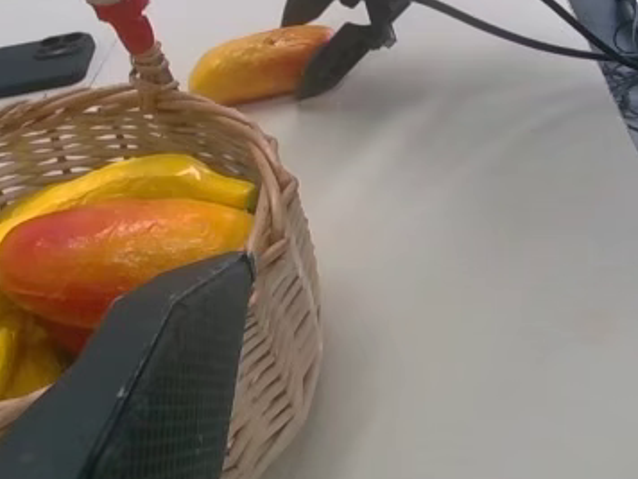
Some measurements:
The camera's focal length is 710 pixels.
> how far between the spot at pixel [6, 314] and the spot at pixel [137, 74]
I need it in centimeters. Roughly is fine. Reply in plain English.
13 centimeters or so.
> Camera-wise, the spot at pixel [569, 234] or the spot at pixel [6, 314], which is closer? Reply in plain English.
Closer: the spot at pixel [6, 314]
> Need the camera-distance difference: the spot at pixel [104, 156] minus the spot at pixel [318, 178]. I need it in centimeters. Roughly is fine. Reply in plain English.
Just about -7 centimeters.
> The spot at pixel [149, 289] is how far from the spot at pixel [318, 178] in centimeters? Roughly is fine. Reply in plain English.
Approximately 36 centimeters.
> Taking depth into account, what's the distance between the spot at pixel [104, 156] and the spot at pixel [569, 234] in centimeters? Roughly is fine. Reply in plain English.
That's roughly 25 centimeters.
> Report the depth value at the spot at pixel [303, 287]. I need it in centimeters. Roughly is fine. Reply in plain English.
27 centimeters, roughly.
